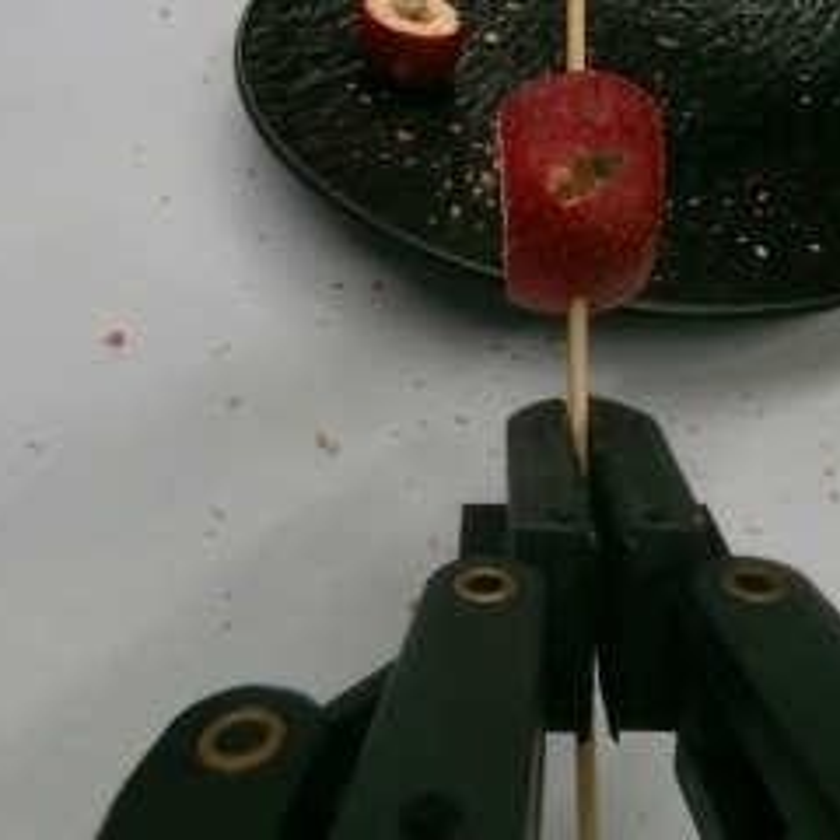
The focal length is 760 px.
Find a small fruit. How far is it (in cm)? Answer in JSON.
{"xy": [400, 57], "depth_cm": 20.2}
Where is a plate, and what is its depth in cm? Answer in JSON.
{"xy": [827, 138], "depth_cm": 21.9}
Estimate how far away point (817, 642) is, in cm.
6.2
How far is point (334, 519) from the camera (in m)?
0.144
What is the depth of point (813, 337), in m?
0.185
